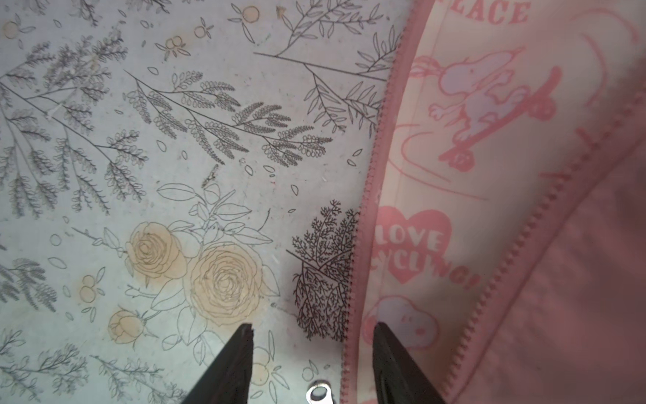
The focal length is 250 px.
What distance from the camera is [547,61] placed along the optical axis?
10.2cm

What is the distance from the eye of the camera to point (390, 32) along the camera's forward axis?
0.396 ft

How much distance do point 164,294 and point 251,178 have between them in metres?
0.07

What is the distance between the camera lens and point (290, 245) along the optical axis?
0.12 metres

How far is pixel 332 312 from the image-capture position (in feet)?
0.40

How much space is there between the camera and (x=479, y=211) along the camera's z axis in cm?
10.8

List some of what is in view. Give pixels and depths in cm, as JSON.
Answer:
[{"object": "zipper teeth", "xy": [369, 197], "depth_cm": 11.5}]

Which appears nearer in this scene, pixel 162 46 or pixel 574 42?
pixel 574 42

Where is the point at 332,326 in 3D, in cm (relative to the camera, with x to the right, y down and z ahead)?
(0.4, 5.6, 12.1)

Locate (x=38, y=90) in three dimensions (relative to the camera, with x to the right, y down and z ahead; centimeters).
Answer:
(-15.5, -5.7, 12.7)

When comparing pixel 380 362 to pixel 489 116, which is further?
pixel 489 116

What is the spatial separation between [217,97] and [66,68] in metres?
0.09

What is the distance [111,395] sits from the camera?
0.12 meters

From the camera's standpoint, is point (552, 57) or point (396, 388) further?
point (552, 57)

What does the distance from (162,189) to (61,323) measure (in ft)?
0.29

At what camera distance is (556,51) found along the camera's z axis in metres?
0.10

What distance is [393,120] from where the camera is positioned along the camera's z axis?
11.5 centimetres

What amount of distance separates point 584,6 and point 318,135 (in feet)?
0.38
